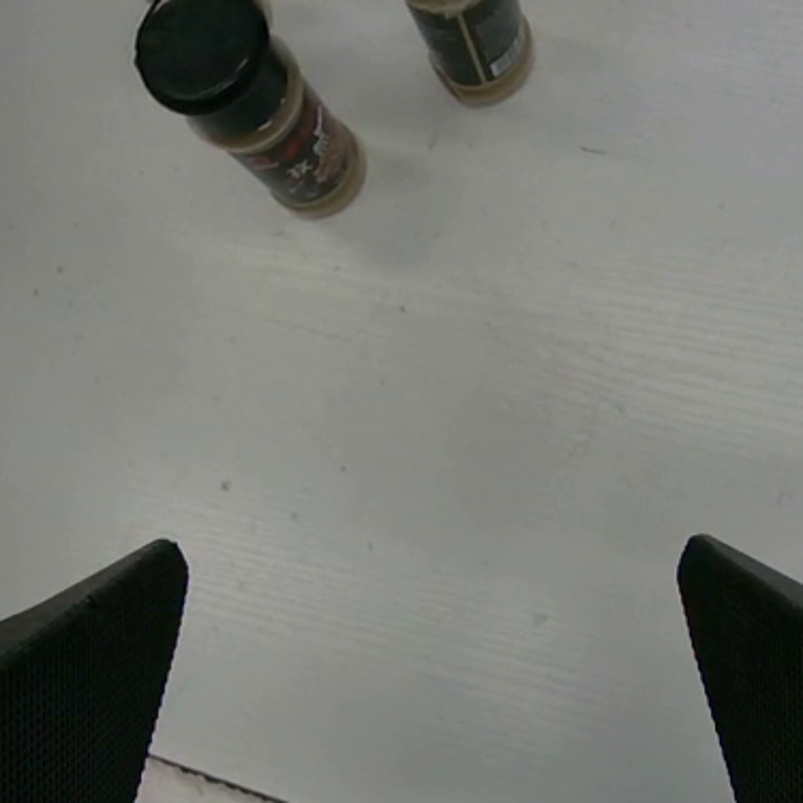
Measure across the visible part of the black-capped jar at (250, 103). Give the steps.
Physical size: about 3.6 cm
Edge pixels: (206, 137), (299, 68)
Size in the image = sqrt((299 - 206)^2 + (137 - 68)^2) = 116 px
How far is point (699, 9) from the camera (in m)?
0.311
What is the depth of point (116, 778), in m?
0.117
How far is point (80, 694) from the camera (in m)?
0.106
